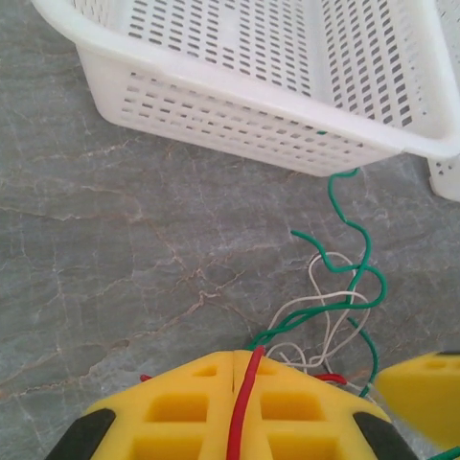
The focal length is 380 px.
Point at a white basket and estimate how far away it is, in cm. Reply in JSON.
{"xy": [312, 86], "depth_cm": 35.5}
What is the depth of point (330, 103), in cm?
34.9
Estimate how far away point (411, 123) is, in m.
0.27
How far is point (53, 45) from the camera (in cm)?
27.0
